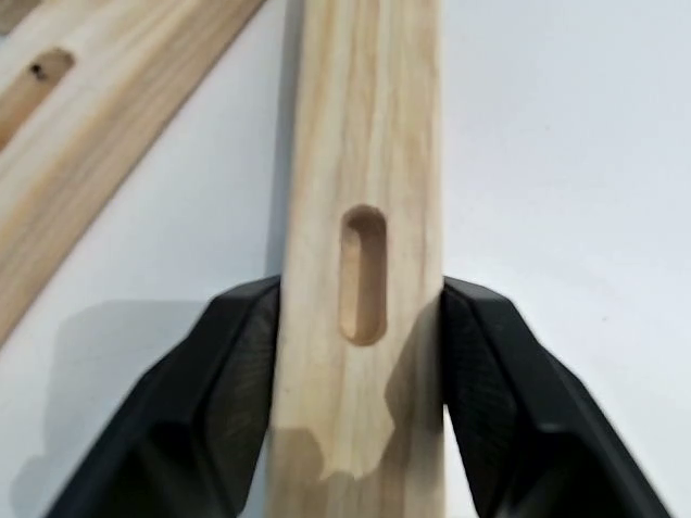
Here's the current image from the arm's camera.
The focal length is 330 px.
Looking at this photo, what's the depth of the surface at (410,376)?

Depth: 8 centimeters.

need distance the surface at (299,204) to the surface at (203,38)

I'd say 8 centimeters.

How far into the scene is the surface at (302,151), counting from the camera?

Depth: 10 centimeters.

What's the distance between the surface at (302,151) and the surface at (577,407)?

The distance is about 9 centimeters.

